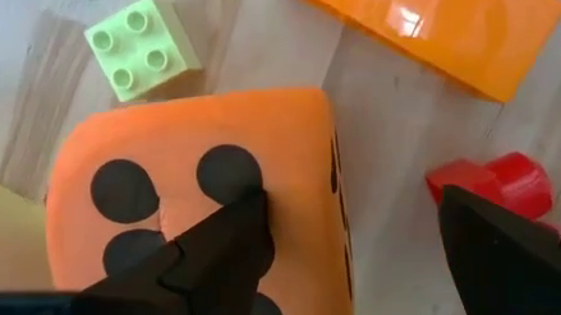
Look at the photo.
(1) If a robot sorting these two by position mixed up its rule and ordered them right-to-left instead of left-to-right, which comes first, the pale green studded brick at (142, 49) or the small red plastic block at (502, 185)?
[A] the pale green studded brick [B] the small red plastic block
Solution: [B]
(2) If the picture loses rows of pixels from its top, does the pale green studded brick at (142, 49) outlast the small red plastic block at (502, 185)?
[A] yes [B] no
Solution: [B]
(3) In a horizontally flipped copy of this photo, which side would the pale green studded brick at (142, 49) be on compared with the small red plastic block at (502, 185), right or left?
[A] left [B] right
Solution: [B]
